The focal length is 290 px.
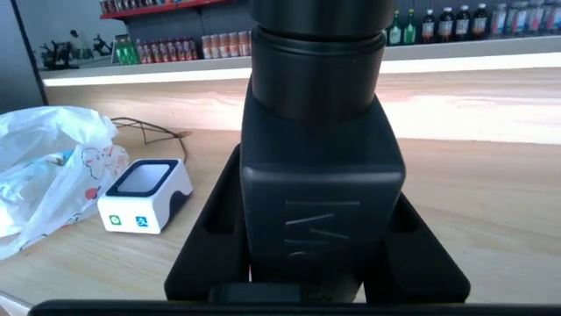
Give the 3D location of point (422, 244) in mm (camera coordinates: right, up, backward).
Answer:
(40, -24, -79)

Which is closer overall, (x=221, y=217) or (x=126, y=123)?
(x=221, y=217)

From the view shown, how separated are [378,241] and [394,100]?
1.731 feet

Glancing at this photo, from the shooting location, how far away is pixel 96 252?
399 millimetres

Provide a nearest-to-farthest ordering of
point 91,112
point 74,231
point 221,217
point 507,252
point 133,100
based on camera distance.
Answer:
point 221,217
point 507,252
point 74,231
point 91,112
point 133,100

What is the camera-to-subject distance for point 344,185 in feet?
0.208

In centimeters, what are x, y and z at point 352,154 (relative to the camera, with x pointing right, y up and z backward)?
(1.7, 0.1, -6.5)

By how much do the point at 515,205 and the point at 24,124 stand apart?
0.844 meters

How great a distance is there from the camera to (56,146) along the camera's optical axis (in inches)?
23.15

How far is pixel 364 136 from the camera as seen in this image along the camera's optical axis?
6.9 centimetres

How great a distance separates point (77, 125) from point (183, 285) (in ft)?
2.163

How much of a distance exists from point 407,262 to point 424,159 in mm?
505

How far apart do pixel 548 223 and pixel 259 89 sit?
1.589 ft

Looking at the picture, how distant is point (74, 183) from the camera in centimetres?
45.6

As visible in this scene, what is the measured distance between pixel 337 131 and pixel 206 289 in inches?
1.90

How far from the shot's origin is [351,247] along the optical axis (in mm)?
77

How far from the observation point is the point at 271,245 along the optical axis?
77 millimetres

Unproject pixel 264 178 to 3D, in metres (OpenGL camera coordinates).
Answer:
(-0.003, -0.004, -0.062)

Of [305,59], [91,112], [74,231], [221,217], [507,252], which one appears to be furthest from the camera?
[91,112]

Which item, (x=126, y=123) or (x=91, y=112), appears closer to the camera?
(x=91, y=112)

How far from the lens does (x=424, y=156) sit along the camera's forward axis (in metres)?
0.527

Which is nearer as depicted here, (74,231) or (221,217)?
(221,217)

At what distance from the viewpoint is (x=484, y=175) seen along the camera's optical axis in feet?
1.557
